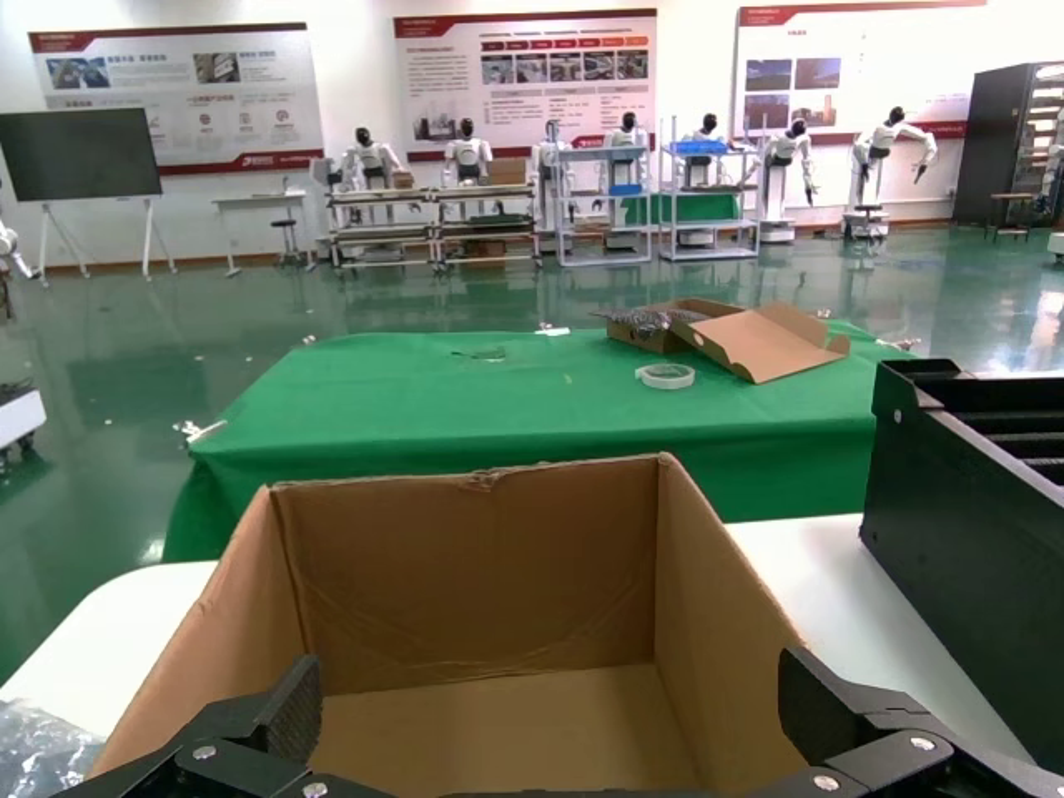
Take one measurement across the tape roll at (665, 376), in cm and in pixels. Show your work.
Real size: about 9.4 cm
Opposite edges: (635, 376), (694, 376)
Size in pixels = 694 - 635 = 59 px
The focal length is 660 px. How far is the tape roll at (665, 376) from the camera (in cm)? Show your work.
Distance = focal length * real size / size in pixels = 660 * 9.4 / 59 = 105.2 cm
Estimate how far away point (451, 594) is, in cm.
41.3
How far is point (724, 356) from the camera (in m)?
1.095
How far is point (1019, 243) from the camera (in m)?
6.048
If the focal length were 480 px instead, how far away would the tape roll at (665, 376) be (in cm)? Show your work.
Distance = focal length * real size / size in pixels = 480 * 9.4 / 59 = 76.5 cm
